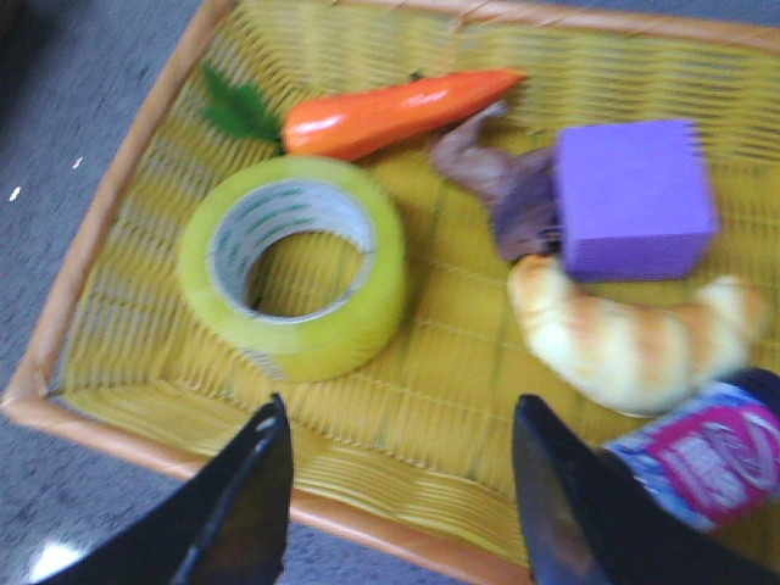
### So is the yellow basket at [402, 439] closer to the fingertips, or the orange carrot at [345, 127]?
yellow basket

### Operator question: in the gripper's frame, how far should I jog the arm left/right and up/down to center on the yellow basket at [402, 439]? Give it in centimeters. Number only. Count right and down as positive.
[0.6, 10.8]

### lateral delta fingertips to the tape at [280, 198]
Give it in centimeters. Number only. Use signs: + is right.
-5.9

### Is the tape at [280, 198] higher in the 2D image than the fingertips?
yes

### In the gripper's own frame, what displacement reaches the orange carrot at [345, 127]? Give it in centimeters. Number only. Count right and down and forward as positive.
[-2.5, -3.2, 25.5]

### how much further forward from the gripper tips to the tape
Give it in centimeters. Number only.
21.9

